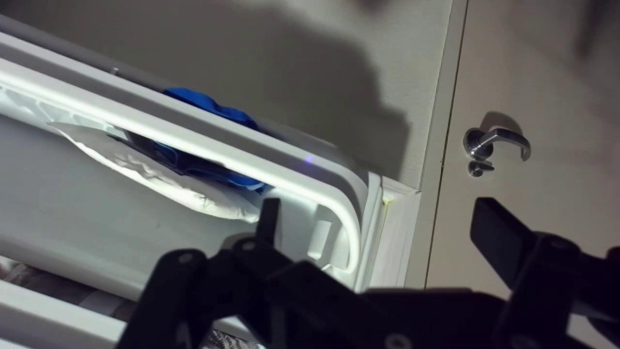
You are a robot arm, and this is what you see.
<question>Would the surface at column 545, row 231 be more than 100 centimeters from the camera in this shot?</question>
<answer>No.</answer>
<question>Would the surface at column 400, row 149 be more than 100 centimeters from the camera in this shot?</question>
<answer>No.</answer>
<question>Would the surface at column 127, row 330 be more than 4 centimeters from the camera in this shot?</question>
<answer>Yes.</answer>
